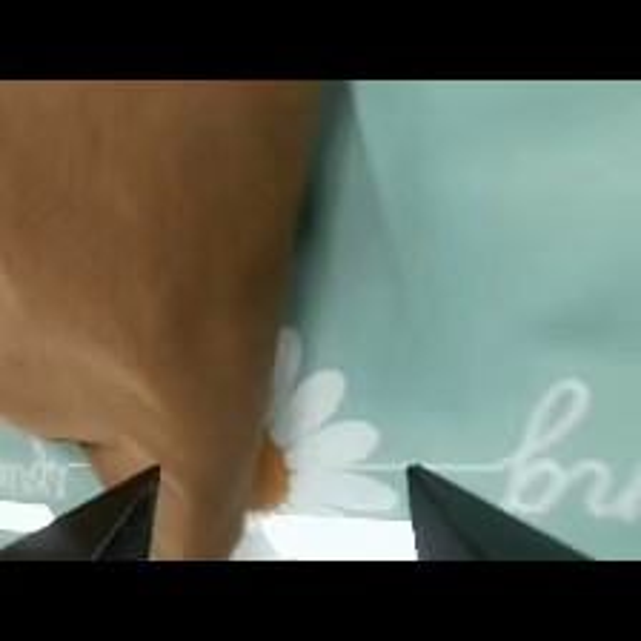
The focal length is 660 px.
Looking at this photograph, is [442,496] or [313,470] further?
[313,470]

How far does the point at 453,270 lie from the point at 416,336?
0.024m

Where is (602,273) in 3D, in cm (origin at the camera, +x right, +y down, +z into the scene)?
(7.9, -2.0, 16.0)

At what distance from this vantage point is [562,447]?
18.3 centimetres

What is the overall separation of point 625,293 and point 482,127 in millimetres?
54

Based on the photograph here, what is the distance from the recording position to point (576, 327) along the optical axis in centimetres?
16.9

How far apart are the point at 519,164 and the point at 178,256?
0.096 m

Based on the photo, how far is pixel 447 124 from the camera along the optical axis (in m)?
0.169

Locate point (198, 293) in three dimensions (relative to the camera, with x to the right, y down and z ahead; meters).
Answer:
(-0.024, -0.019, 0.198)

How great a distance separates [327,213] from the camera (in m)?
0.199

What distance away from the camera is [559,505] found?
0.190 m

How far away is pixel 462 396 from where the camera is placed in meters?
0.195

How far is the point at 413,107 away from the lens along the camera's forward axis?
17.3 centimetres

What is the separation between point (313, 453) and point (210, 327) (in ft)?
0.218

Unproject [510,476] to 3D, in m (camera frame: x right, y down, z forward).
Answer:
(0.069, 0.036, 0.196)

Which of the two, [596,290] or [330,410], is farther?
[330,410]

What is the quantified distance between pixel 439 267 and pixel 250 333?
0.201 feet

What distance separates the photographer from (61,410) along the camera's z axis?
25.9 centimetres

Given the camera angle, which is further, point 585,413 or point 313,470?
point 313,470

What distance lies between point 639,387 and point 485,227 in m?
0.056

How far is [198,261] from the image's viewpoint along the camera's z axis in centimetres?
19.3
